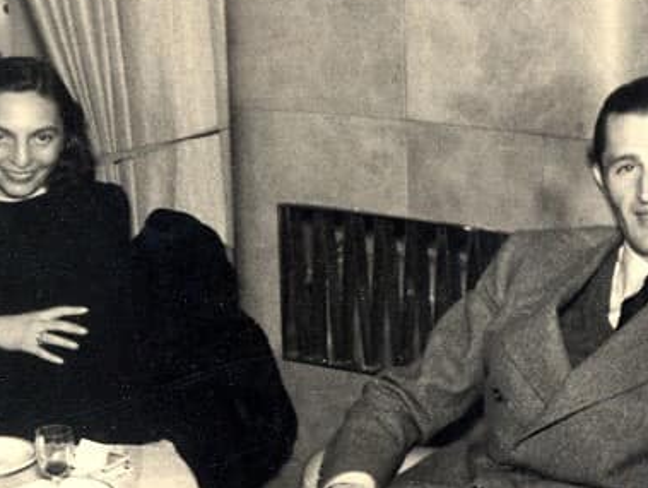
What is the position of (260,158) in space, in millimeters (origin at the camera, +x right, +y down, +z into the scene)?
(-178, -241, 3714)

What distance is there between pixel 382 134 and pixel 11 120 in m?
0.93

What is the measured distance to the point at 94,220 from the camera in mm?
3307

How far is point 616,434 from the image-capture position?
222cm

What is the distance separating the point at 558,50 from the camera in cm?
302

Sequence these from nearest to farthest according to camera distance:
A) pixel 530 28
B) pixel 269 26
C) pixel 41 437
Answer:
pixel 41 437, pixel 530 28, pixel 269 26

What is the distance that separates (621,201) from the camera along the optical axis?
7.66ft

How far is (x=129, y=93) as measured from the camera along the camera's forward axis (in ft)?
12.6

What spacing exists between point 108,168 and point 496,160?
1270mm

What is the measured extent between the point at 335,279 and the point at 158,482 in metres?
1.41

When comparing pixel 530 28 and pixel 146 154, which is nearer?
pixel 530 28

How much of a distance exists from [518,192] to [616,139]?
2.74 ft

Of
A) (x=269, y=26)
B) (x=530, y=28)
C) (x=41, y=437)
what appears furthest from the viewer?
(x=269, y=26)

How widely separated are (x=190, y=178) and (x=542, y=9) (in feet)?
4.07

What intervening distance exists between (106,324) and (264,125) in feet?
2.57

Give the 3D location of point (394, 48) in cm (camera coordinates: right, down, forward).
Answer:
(18, -50, 336)

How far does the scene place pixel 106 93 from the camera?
12.7 feet

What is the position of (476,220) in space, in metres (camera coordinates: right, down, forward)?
(0.38, -0.06, 3.27)

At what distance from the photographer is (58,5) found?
3891mm

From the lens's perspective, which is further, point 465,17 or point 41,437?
point 465,17

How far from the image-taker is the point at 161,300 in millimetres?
3465

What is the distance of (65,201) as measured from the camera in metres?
3.26
